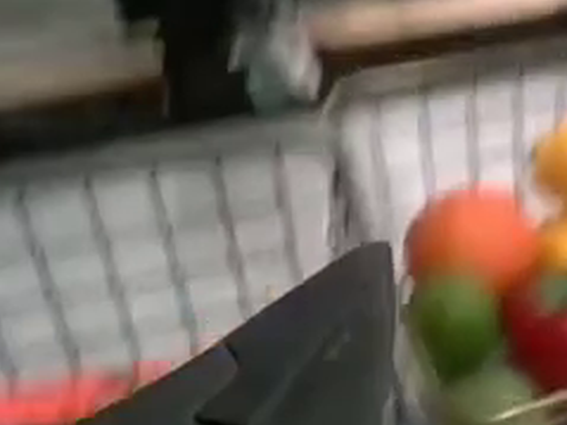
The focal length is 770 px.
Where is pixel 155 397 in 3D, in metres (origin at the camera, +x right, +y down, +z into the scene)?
(-0.010, 0.015, 0.071)

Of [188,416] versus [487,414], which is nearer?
[188,416]

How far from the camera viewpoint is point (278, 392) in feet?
0.227

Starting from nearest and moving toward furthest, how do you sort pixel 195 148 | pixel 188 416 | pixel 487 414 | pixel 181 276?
1. pixel 188 416
2. pixel 487 414
3. pixel 181 276
4. pixel 195 148

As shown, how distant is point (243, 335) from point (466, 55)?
641 millimetres

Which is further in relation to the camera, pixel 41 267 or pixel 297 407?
pixel 41 267

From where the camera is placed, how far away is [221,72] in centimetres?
62.7

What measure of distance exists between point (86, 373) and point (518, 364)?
240mm

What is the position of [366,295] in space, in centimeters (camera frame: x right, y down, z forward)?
(1.0, 0.9, 9.0)

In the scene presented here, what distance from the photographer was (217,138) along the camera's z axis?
0.634 m

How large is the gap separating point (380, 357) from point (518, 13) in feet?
2.294

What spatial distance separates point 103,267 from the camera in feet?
1.766

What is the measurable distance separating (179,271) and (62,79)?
271mm

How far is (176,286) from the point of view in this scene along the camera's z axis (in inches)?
20.31

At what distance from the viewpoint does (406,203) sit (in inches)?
21.42

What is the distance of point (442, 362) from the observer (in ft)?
1.195

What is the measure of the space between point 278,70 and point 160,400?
22.77 inches

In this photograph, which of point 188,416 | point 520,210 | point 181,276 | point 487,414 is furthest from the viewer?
point 181,276

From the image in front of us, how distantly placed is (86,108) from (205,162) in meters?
0.126

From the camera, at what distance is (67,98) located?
688 mm

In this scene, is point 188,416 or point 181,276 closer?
point 188,416

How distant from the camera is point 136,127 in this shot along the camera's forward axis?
2.112 ft

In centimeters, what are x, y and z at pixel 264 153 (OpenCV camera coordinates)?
(-1.1, -4.6, 61.3)
